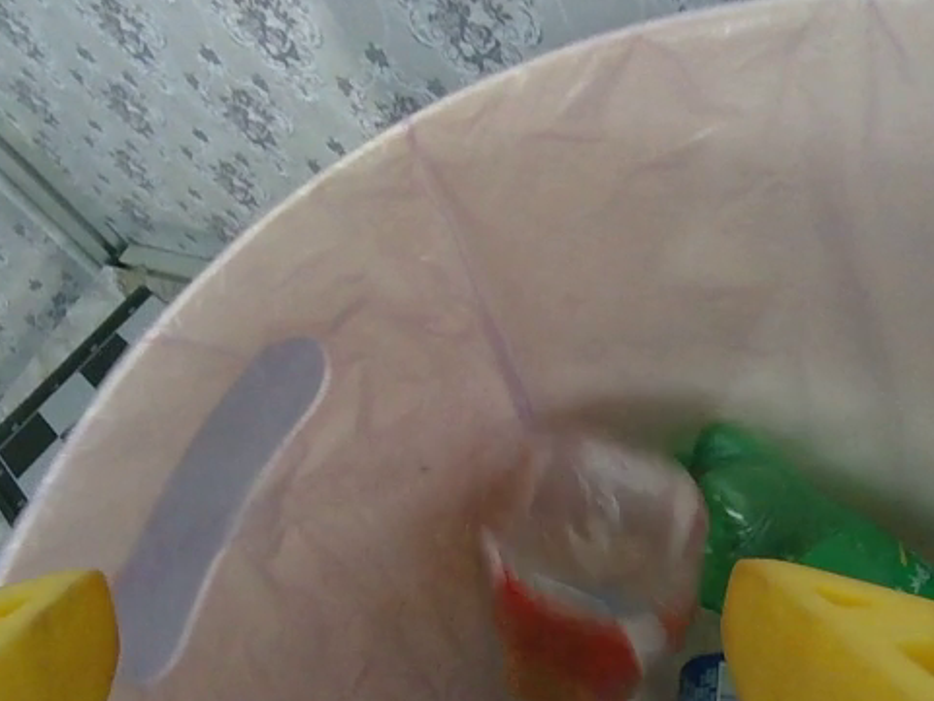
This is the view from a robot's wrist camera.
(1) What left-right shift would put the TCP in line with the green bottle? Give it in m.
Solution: right 0.120 metres
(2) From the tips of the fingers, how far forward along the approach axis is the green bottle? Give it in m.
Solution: 0.134 metres
